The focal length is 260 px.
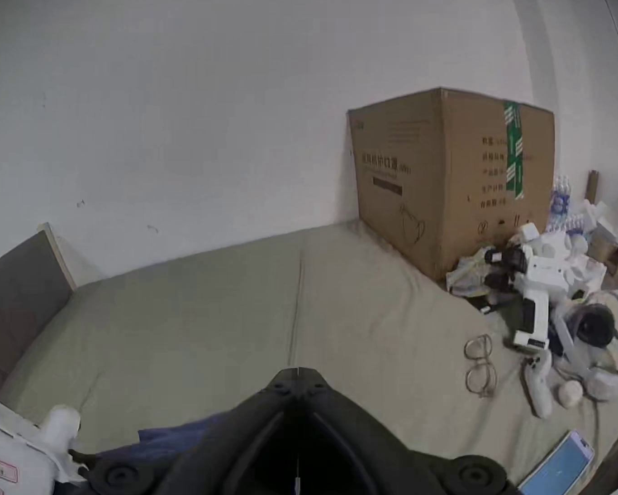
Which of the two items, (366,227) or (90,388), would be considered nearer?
(90,388)

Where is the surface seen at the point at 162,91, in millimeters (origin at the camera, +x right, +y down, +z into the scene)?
(-571, -632, 794)

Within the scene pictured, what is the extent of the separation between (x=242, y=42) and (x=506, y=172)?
3.360 ft

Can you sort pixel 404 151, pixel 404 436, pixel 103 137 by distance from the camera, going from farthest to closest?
pixel 103 137
pixel 404 151
pixel 404 436

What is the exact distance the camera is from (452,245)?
0.605 m

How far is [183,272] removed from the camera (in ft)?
2.968

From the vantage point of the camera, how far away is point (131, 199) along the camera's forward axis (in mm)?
923

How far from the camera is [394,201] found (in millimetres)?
811

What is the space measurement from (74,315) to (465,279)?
133.2 centimetres

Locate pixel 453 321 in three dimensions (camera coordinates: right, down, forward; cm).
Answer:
(31.9, 15.8, 49.4)

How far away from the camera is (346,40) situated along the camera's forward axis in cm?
86.3

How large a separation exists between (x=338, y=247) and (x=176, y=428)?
744 millimetres

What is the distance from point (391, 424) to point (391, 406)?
0.032m

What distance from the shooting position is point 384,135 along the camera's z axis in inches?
30.00

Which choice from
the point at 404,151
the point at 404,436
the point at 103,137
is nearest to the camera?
the point at 404,436

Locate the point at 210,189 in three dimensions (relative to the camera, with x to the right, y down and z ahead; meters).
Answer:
(-0.402, -0.245, 0.993)

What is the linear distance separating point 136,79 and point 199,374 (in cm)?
109.9

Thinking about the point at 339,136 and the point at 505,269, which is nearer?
the point at 505,269

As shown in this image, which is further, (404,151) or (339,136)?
(339,136)

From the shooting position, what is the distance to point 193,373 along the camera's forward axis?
0.449 meters

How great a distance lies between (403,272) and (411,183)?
25.3 centimetres

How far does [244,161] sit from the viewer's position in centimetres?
98.5

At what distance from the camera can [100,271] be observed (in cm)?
99.0
